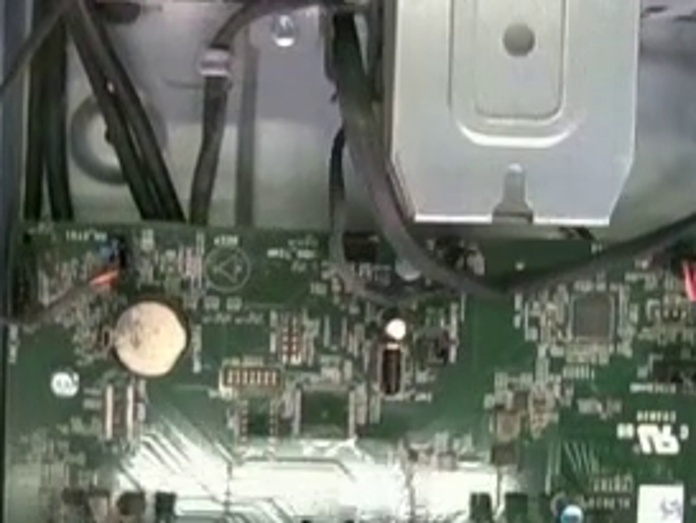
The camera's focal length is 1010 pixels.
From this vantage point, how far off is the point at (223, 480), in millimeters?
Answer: I'd say 290 mm.
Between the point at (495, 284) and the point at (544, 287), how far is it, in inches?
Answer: Best guess: 0.8 in.
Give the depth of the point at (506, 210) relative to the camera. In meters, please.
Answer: Roughly 0.203 m.
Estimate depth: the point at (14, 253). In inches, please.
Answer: About 10.9 in.
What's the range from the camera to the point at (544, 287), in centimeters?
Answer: About 28.1 cm.
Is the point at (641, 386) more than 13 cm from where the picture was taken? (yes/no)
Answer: yes
